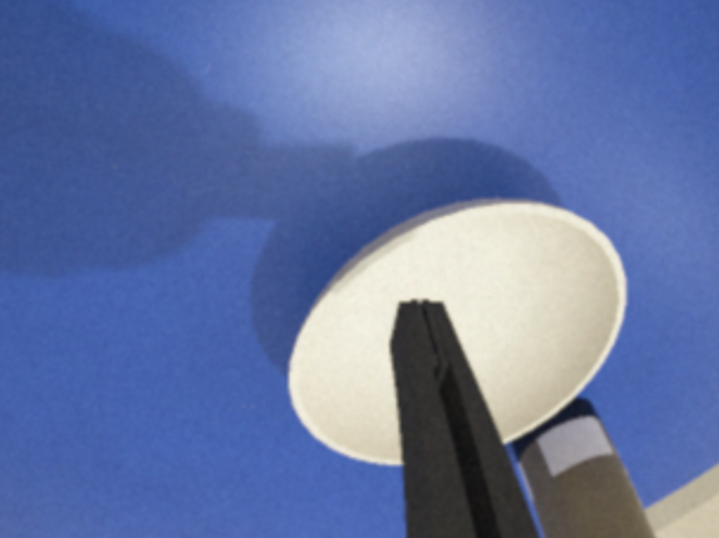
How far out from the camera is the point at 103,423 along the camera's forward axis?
0.215m

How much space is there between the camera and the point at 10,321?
169 mm

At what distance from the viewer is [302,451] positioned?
0.824 feet

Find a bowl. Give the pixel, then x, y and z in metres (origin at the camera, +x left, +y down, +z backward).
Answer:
(501,309), at (-0.060, 0.016, -0.207)

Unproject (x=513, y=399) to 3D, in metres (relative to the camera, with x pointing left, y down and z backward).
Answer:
(-0.071, 0.057, -0.219)

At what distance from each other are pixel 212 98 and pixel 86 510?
0.900 feet

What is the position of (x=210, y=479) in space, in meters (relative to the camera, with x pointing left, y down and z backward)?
(0.080, 0.118, -0.256)

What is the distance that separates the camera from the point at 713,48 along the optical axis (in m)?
0.156

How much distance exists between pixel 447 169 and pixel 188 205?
8.7 centimetres

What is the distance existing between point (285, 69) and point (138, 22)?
4.4cm

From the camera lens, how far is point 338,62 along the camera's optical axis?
0.140m

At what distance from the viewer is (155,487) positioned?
0.836 ft

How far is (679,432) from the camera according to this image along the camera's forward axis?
34.0 cm

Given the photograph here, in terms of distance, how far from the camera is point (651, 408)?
11.86 inches
